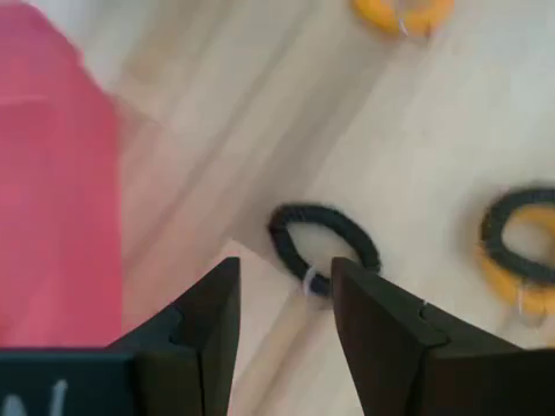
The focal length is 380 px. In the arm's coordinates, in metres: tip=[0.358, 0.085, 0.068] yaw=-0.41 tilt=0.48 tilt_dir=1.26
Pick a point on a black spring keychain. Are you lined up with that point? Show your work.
Black spring keychain: at (320, 244)
Spot straight below the gripper: (283, 269)
Gap right in the picture ≈ 0.019 m
Gap up in the picture ≈ 0.013 m
Picture right, in the arm's axes = (cos(yaw), sin(yaw)) = (cos(-0.41), sin(-0.41)) = (0.917, -0.399)
Picture up, in the arm's axes = (-sin(yaw), cos(yaw)) = (0.399, 0.917)
Move = gap right · picture right + gap up · picture up = 0.019 · (0.917, -0.399) + 0.013 · (0.399, 0.917) = (0.023, 0.004) m
New position = tip + move = (0.358, 0.085) + (0.023, 0.004) = (0.381, 0.089) m
Distance to move = √(0.023² + 0.004²) = 0.023 m
Lined up (within 0.02 m)? 0.023 ≥ 0.02, so no
